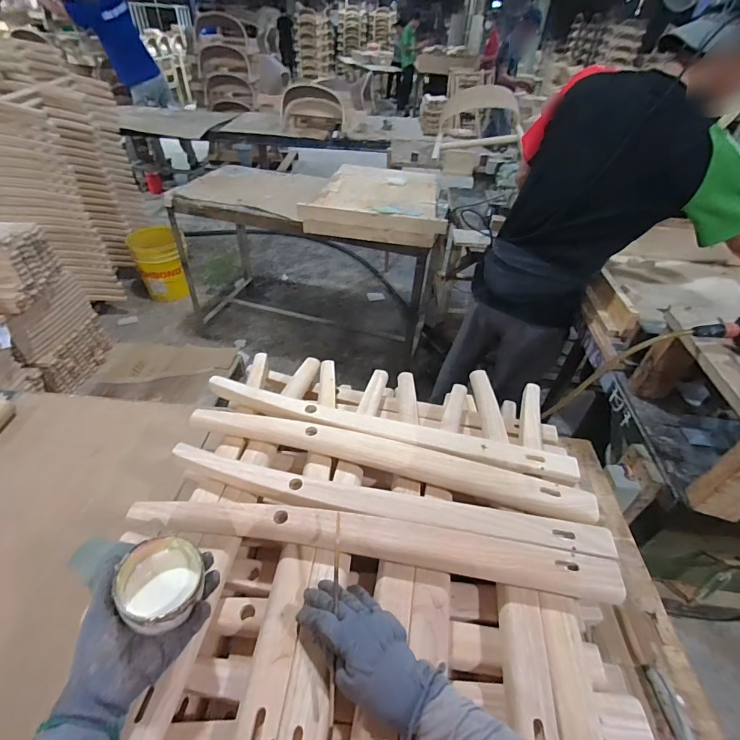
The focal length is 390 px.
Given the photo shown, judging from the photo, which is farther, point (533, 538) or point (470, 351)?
point (470, 351)

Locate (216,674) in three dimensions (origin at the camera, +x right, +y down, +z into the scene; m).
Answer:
(-0.167, 0.333, 0.431)

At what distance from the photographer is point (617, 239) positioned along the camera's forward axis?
1.11m

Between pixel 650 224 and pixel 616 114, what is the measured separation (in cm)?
29.2

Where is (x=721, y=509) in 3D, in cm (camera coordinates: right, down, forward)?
(61.1, 24.3, 68.6)

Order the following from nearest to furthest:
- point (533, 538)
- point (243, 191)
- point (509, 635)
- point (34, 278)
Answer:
point (509, 635)
point (533, 538)
point (34, 278)
point (243, 191)

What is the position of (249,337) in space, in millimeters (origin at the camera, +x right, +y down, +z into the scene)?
(-748, -201, 2458)

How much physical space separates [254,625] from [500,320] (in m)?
1.11

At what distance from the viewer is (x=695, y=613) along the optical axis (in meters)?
1.31

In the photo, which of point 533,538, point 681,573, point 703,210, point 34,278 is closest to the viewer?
point 533,538

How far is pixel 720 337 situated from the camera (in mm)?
705

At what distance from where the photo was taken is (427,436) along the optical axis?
614 mm

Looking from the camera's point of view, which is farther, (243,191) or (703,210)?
(243,191)

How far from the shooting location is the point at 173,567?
43.0cm

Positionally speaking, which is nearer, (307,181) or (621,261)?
(621,261)

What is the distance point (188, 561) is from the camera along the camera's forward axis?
43.3cm

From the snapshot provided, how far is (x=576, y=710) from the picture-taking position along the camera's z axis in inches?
15.76

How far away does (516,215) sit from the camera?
3.923ft

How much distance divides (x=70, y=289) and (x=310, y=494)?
191.8 centimetres

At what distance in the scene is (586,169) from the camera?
109.0cm

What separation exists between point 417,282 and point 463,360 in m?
0.43

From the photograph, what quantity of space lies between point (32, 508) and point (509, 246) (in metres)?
1.27

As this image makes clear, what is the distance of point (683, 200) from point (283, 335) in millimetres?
2044
